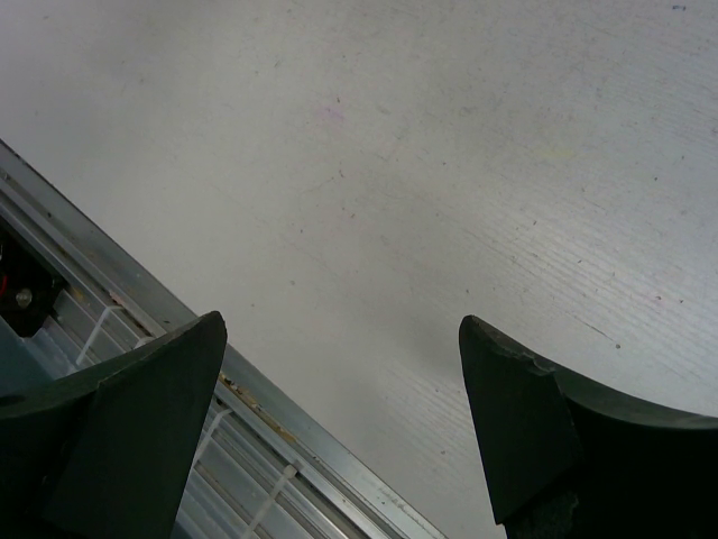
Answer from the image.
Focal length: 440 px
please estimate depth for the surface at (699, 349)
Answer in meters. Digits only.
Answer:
0.235
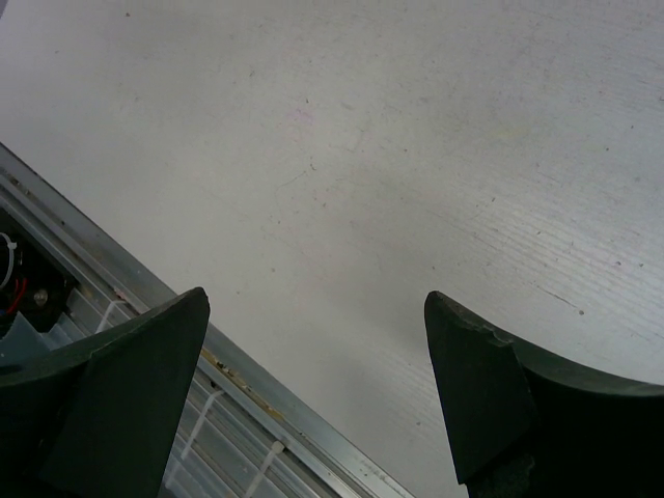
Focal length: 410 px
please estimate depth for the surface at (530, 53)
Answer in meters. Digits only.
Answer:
0.264
